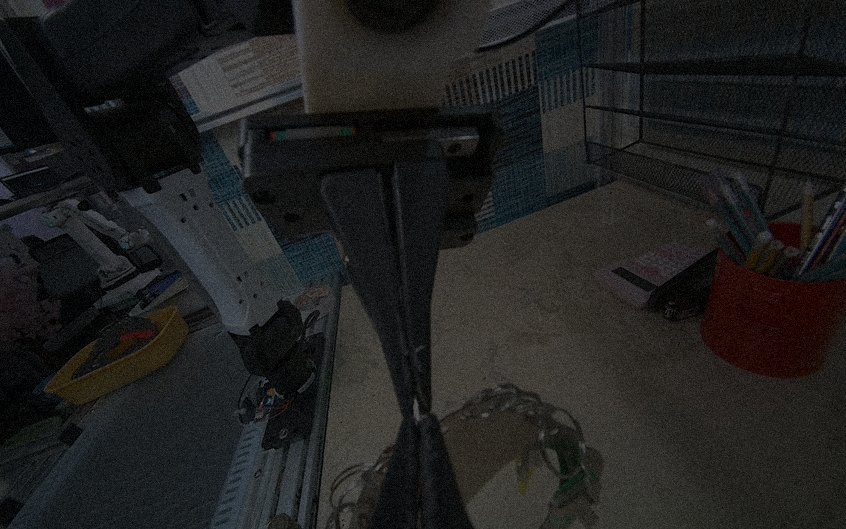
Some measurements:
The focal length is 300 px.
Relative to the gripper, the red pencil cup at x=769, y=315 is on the right.
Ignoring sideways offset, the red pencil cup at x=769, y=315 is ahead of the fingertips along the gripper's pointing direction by 6 in.
